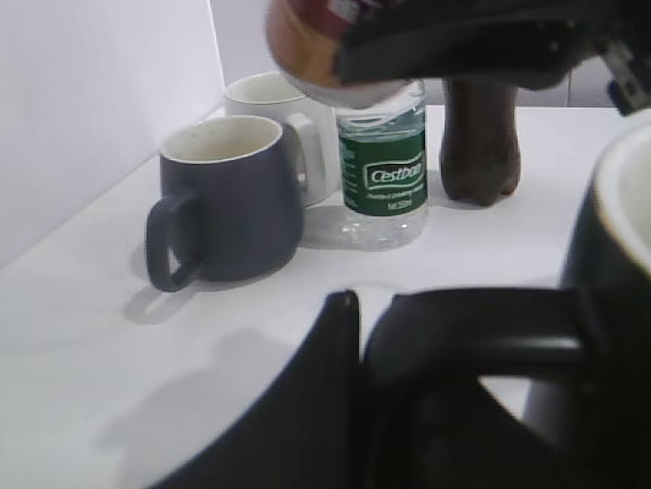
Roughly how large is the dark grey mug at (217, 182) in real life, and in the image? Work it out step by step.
Actual size ≈ 11.2 cm
Edge pixels: (209, 119), (230, 282)
Size in the image = sqrt((230 - 209)^2 + (282 - 119)^2) = 164 px
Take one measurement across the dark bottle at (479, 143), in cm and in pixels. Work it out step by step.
Actual size ≈ 5.3 cm
Edge pixels: (442, 143), (517, 143)
Size in the image = 517 - 442 = 75 px
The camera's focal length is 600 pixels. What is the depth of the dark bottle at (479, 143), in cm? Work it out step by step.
Distance = focal length * actual size / size in the image = 600 * 5.3 / 75 = 42.4 cm
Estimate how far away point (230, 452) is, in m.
0.07
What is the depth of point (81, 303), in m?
0.37
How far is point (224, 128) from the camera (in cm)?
41.1
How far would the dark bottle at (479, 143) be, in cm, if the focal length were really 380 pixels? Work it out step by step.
Distance = focal length * actual size / size in the image = 380 * 5.3 / 75 = 26.9 cm
